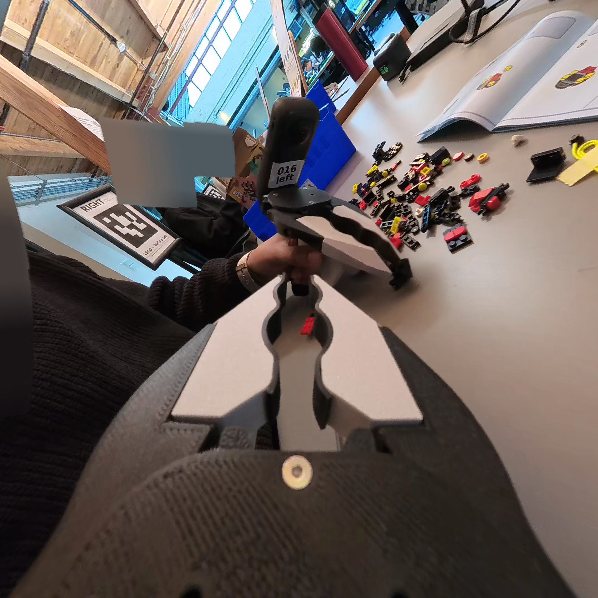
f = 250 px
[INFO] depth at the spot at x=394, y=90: 22 in
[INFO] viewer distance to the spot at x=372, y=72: 30 in
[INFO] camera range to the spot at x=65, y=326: 9 in
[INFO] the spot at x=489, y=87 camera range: 10 in
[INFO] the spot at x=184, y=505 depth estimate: 2 in
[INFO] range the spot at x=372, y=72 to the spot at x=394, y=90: 12 in
